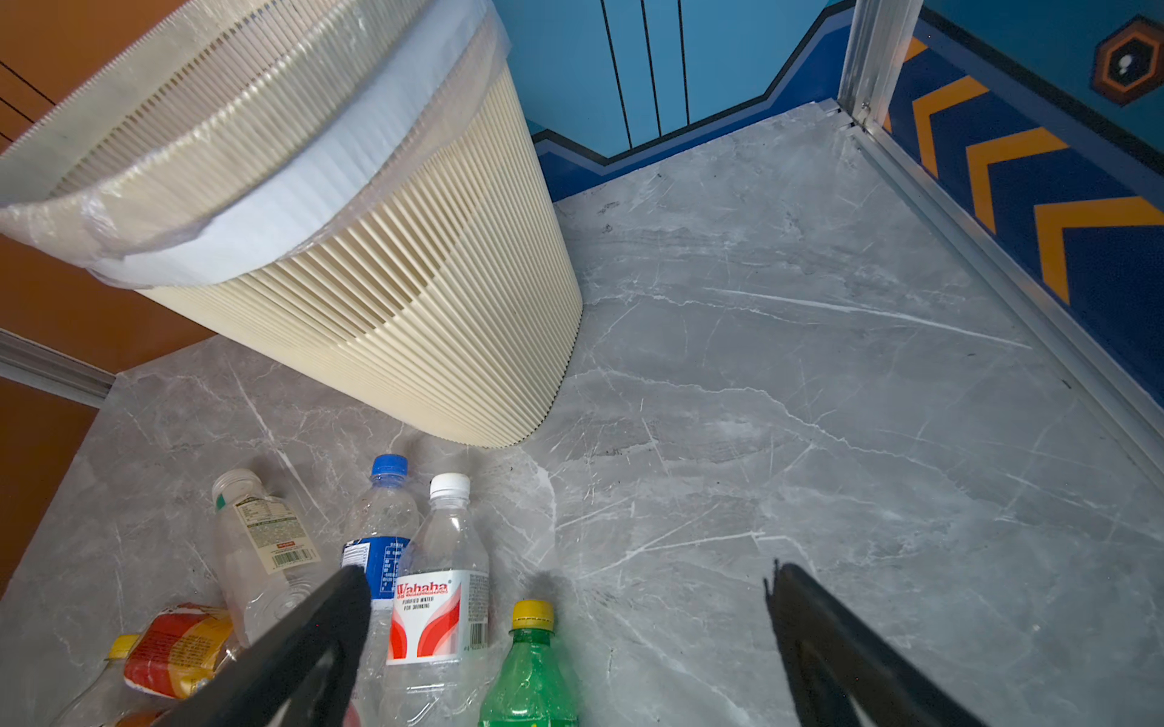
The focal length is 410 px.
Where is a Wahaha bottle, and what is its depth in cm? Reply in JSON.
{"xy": [434, 680], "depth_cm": 25.9}
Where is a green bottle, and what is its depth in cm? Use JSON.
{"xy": [531, 700], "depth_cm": 24.7}
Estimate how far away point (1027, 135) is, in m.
0.33
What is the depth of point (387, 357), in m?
0.24
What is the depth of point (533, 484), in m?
0.36
